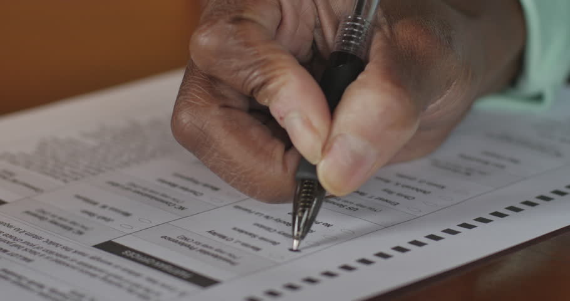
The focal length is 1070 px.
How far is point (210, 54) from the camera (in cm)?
33.3
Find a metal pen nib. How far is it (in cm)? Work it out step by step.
Location: (305, 208)
Edges: (295, 250), (313, 179)
Apparent size = sqrt((313 - 295)^2 + (250 - 179)^2) = 73 px
True size ≈ 2.2 cm
Depth = focal length * true size / apparent size = 1070 * 2.2 / 73 = 32.2 cm
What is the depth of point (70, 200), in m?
0.376
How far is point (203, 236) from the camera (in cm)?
33.8
